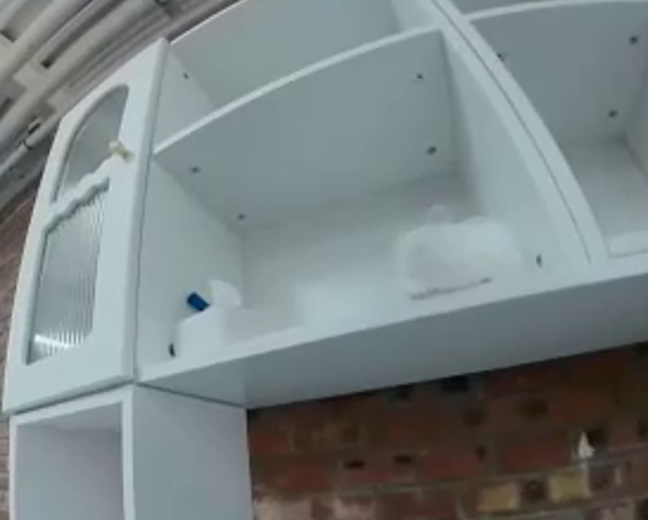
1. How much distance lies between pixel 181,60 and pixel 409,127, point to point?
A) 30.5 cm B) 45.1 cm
B
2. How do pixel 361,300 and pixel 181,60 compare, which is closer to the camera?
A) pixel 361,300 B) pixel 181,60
A
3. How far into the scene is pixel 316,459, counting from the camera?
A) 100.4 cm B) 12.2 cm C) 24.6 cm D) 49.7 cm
D
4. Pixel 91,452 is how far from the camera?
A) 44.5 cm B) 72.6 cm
A
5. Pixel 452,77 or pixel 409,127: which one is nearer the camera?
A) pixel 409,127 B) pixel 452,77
B
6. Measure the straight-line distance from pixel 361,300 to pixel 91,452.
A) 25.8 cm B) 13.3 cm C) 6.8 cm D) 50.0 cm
D
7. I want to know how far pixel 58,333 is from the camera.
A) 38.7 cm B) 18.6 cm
A
